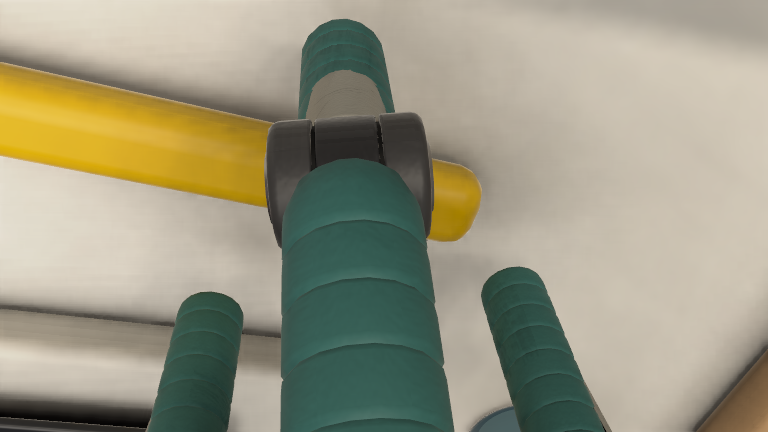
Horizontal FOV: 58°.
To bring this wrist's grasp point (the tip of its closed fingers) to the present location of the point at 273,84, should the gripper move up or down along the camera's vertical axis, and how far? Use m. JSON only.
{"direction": "up", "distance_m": 0.036}

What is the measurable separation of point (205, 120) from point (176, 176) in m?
0.013

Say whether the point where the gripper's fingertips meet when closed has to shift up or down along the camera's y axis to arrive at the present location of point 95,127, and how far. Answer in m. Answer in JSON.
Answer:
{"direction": "up", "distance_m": 0.026}

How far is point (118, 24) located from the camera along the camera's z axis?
13.5 cm

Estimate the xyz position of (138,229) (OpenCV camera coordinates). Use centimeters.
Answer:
(-5.8, 0.3, 16.5)

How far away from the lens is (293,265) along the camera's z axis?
0.198ft

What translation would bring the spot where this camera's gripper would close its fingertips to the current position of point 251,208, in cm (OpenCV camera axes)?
(-2.6, -1.1, 3.1)

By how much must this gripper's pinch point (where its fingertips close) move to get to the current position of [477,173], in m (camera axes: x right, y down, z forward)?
(0.027, -0.019, 0.030)

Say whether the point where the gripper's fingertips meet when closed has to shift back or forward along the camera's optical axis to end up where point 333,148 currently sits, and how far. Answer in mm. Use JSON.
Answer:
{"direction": "back", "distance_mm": 65}

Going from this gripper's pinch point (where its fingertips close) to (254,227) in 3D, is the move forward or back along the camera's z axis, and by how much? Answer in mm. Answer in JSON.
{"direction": "forward", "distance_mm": 34}

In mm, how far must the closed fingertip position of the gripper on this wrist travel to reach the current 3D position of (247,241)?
47

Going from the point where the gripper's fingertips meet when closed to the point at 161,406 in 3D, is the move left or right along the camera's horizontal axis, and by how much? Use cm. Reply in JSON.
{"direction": "left", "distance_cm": 3.5}

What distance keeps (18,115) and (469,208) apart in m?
0.091

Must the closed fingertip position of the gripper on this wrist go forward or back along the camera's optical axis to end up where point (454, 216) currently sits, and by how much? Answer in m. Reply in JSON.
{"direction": "forward", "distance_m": 0.019}

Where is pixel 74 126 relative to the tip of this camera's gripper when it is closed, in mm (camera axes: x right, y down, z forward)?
(-54, -26, 0)

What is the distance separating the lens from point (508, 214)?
17.0 centimetres

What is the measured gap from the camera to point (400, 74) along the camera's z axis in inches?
5.74

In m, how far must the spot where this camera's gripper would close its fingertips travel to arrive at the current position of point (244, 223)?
0.045

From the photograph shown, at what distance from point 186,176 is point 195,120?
1.2 cm

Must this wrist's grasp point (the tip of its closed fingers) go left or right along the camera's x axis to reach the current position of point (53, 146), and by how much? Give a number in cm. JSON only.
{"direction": "left", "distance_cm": 5.9}
